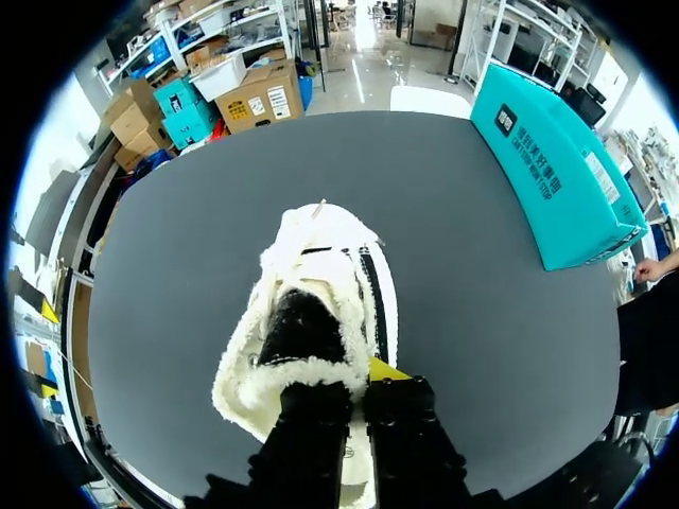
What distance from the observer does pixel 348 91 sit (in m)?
1.652

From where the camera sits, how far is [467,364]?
19.9cm

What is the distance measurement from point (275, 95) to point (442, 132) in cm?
122.2

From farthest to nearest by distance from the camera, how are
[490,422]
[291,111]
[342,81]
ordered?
[342,81] > [291,111] > [490,422]

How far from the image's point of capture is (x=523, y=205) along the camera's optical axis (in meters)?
0.257

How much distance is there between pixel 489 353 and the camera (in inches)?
7.91

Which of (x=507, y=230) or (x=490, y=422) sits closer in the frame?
(x=490, y=422)

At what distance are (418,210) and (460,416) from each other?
246 mm

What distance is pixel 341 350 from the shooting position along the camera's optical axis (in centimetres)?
10.0

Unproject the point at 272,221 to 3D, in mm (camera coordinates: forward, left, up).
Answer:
(263, 103, 62)

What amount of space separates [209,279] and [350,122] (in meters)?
0.336

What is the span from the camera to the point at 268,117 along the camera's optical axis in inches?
43.95

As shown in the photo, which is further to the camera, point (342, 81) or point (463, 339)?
point (342, 81)

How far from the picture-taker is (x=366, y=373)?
9.6 cm

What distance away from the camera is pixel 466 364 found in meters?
0.199

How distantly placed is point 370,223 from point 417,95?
2.514 feet

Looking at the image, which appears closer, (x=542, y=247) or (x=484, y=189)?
(x=542, y=247)

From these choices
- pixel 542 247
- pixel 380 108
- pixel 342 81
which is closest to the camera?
pixel 542 247

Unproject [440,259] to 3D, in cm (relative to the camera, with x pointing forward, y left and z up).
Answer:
(23.9, -9.8, 1.2)

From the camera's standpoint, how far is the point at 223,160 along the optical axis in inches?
12.41

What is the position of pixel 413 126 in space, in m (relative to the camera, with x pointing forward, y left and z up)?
(0.324, -0.104, 0.253)

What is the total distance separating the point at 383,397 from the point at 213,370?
8.85 inches

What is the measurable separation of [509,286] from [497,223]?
0.090 meters
